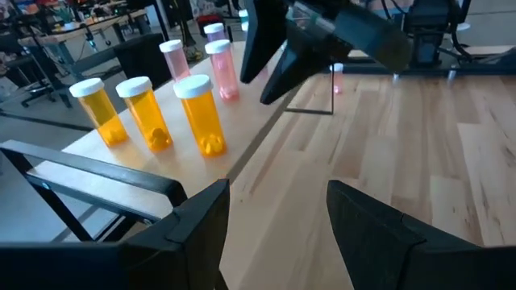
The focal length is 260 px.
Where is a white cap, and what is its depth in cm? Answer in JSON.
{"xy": [90, 85], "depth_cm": 22.9}
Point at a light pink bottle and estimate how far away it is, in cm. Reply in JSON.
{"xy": [171, 47], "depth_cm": 30.4}
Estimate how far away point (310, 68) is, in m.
0.226
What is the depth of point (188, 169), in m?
0.212
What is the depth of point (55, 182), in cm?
22.3
